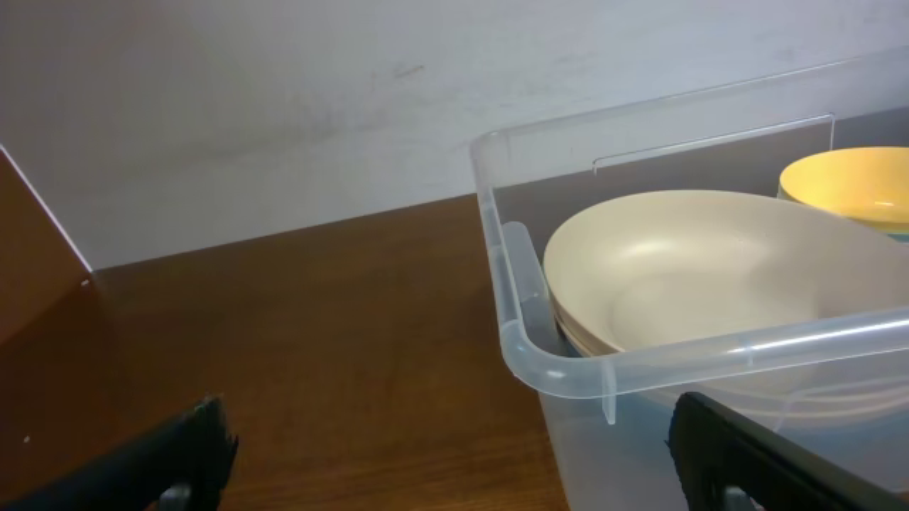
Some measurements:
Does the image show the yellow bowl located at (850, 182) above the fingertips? Yes
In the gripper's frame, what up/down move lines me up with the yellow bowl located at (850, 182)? Down by 36 millimeters
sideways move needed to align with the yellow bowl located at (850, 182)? Right by 316 millimeters
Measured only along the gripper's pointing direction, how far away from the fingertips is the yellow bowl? 286 millimeters
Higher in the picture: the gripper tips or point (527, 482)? The gripper tips
